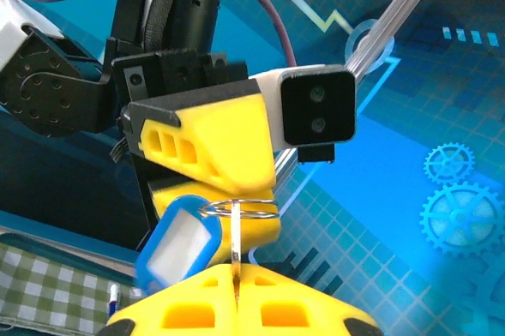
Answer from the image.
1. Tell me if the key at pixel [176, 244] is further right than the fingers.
No.
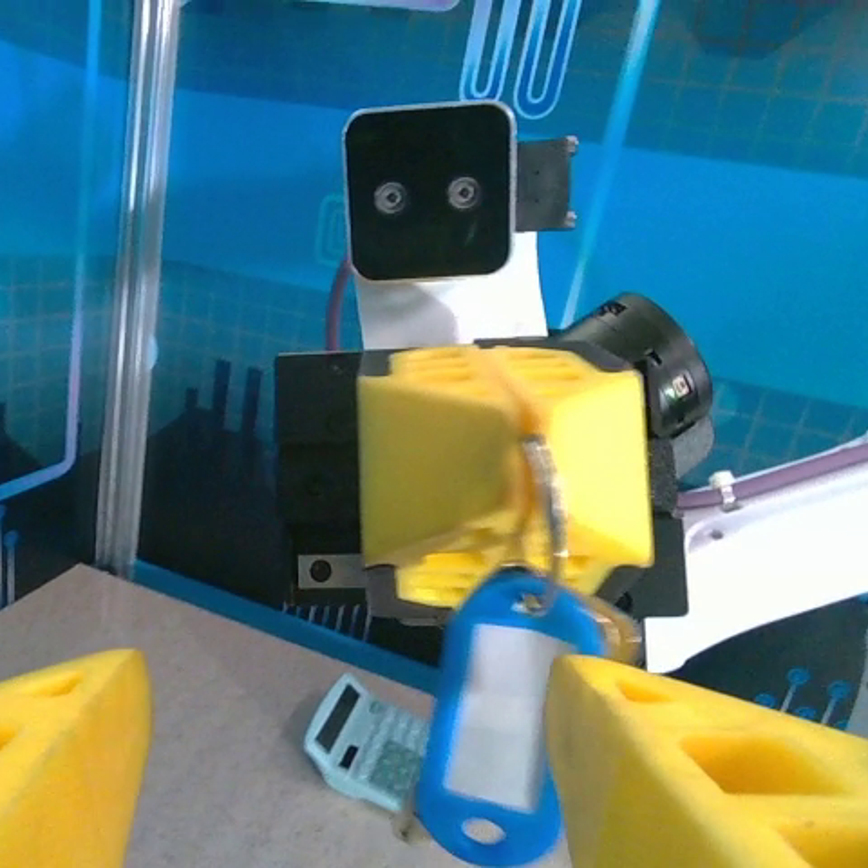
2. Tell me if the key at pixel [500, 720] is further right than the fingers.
Yes.
